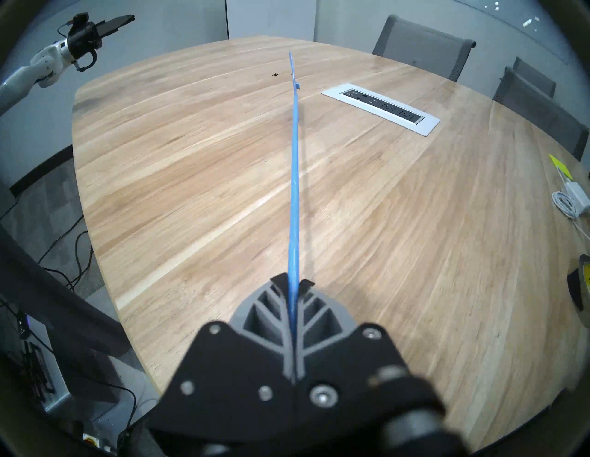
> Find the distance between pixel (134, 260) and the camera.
About 20.3 cm
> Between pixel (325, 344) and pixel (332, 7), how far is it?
About 341.5 cm
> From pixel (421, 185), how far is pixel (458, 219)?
About 6.7 cm
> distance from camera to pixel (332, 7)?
About 223.8 cm
